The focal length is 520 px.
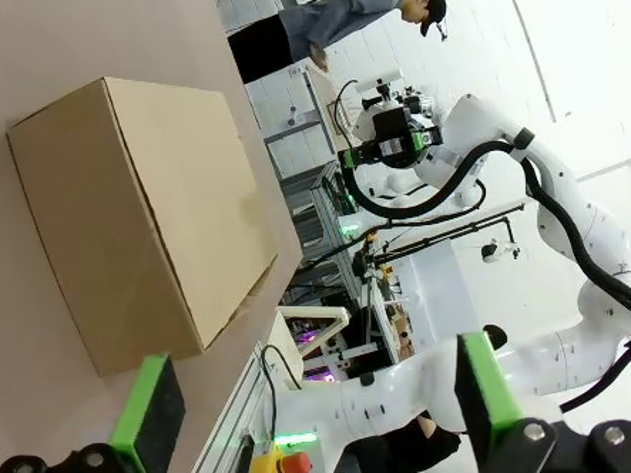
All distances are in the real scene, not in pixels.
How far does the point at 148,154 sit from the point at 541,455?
28.4 centimetres

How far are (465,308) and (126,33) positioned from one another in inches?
90.44

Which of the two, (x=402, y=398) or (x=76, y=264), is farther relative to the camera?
(x=402, y=398)

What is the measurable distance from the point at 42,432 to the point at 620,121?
4.46 metres

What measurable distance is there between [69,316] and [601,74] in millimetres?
4359

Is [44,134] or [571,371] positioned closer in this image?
[44,134]

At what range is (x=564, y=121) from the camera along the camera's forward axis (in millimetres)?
3758

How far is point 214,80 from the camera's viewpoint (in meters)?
0.79

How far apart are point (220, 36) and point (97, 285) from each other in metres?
0.72

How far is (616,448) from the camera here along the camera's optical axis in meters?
0.09

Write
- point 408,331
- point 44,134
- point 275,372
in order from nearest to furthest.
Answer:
1. point 44,134
2. point 275,372
3. point 408,331

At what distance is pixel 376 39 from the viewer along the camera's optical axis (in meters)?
3.86

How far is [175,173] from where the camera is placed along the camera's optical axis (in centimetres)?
34.2

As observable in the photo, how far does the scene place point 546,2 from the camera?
357.2 cm

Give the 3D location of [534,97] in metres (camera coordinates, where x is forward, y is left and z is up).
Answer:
(3.782, -1.764, 1.097)

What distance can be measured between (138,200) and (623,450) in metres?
0.27

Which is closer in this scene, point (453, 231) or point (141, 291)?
point (141, 291)

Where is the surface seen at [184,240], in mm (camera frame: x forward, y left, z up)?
(329, 85, -3)

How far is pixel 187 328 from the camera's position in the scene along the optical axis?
1.015ft

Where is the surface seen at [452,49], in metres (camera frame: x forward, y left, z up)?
(3.810, -1.090, 1.475)

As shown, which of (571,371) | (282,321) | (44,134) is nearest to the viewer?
(44,134)

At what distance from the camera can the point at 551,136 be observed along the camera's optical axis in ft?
12.49

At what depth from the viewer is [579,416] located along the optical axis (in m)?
2.96
